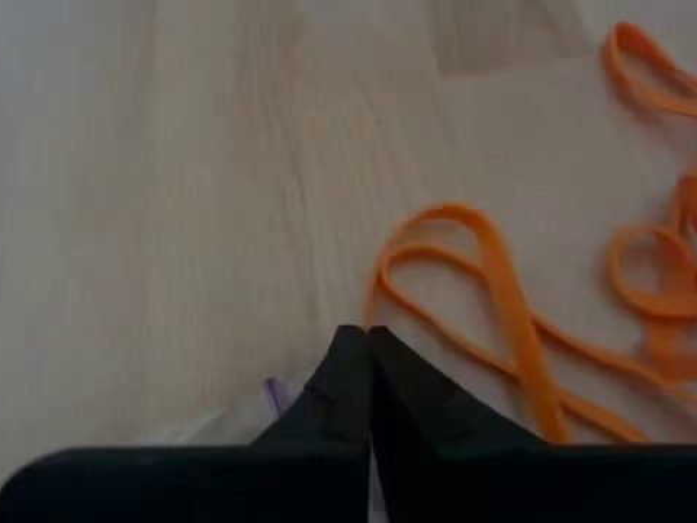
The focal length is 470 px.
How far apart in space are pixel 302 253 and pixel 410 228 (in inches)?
1.10

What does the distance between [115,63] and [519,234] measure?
0.13 metres

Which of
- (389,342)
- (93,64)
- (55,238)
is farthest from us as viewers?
(93,64)

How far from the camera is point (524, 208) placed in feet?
0.39

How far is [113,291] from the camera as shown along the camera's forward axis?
120 mm

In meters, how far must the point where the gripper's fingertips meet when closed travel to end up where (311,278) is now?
0.02

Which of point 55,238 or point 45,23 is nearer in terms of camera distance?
point 55,238

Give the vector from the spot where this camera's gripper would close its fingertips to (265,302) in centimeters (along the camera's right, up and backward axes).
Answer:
(-2.7, 1.0, -0.6)

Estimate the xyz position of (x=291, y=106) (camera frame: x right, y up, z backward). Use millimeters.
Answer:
(-17, 45, -136)

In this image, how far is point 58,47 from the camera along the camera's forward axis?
0.496 ft

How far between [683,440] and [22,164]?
18.4cm

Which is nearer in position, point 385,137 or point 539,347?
point 539,347

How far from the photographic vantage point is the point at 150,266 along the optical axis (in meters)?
0.12

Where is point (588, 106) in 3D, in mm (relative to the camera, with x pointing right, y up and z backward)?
(65, 42, -129)

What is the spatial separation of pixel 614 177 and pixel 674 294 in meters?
0.03

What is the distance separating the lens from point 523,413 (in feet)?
0.34

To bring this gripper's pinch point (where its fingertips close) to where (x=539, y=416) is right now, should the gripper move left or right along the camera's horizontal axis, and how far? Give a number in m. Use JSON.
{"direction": "right", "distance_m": 0.035}

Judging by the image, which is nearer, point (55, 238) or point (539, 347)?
point (539, 347)

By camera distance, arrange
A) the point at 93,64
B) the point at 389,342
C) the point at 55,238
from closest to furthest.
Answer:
the point at 389,342, the point at 55,238, the point at 93,64

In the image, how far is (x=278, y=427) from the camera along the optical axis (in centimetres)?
6.2

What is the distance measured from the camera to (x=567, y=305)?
111 millimetres

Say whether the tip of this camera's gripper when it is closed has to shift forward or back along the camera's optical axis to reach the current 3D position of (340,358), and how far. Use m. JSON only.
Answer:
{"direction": "back", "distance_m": 0.022}

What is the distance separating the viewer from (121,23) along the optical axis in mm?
152

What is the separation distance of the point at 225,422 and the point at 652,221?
0.11m

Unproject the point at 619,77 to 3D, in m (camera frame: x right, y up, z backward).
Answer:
(0.074, 0.050, -0.131)

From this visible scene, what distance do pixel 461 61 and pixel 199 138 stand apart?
0.08m

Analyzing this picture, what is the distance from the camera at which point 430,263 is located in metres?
0.12
